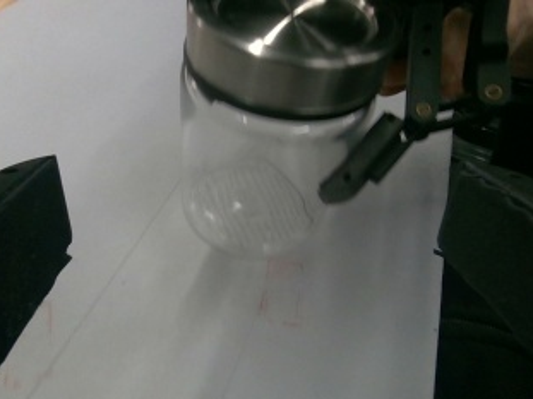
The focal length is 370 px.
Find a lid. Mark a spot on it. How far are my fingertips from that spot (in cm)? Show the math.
Where the fingertips would meet: pixel (247, 189), depth ≈ 10.8 cm
Lid: pixel (288, 57), depth ≈ 9.8 cm
Ahead = object depth - fingertip depth = 9.8 - 10.8 = -1.0 cm
Right of the fingertips ≈ 1.0 cm
Down from the fingertips ≈ -3.5 cm
Distance = √(ahead² + right² + down²) = √((-1.0)² + 1.0² + (-3.5)²) = 3.8 cm
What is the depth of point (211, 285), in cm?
24.0
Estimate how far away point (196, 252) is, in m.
0.254
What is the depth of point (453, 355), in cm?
22.2
